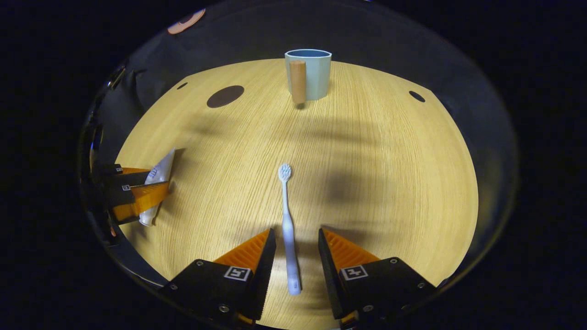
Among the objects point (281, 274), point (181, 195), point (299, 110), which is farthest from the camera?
point (299, 110)

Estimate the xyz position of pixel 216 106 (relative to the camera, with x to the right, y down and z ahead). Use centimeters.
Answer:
(-15.2, -13.8, 22.9)

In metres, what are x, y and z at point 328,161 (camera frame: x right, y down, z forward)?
(0.039, -0.010, 0.168)

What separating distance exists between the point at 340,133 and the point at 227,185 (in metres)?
0.162

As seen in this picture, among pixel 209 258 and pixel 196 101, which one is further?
pixel 196 101

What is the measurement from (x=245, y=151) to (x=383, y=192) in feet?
0.586

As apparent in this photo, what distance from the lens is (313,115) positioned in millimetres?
201

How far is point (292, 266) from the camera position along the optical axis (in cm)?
11.4

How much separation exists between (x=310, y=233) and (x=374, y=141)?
157 millimetres

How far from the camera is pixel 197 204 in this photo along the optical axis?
0.492ft

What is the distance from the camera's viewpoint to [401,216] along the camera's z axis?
0.433ft

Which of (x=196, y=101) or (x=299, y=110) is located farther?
(x=196, y=101)

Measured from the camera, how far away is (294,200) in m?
0.150

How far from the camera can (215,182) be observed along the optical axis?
0.532 feet

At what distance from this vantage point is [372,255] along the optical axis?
0.081m

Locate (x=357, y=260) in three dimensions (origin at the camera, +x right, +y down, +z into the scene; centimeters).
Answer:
(4.5, 7.5, 7.8)

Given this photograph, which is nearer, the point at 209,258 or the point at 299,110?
the point at 209,258

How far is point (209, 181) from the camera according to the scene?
0.163 metres

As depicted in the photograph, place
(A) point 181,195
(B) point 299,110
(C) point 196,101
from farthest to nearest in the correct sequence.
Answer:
(C) point 196,101 → (B) point 299,110 → (A) point 181,195

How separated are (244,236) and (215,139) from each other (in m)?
0.158

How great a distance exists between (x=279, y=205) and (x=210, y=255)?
0.377 feet

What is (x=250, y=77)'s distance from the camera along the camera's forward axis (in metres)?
0.272

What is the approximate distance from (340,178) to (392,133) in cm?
12.6
